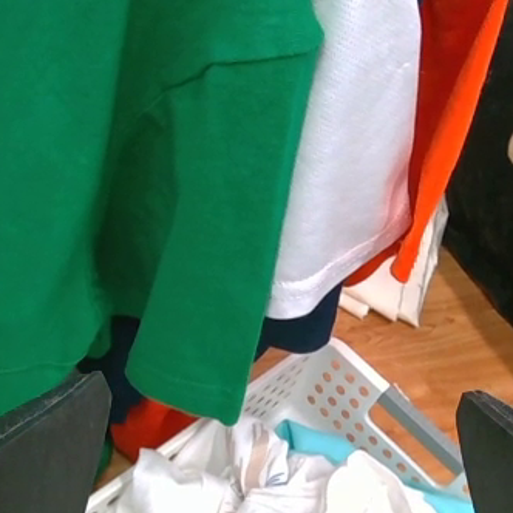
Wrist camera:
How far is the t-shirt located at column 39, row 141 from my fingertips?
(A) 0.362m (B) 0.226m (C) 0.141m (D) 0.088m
(C)
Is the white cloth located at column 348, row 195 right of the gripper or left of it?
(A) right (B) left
(A)
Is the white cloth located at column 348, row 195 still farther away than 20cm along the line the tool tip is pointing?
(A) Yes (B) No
(B)
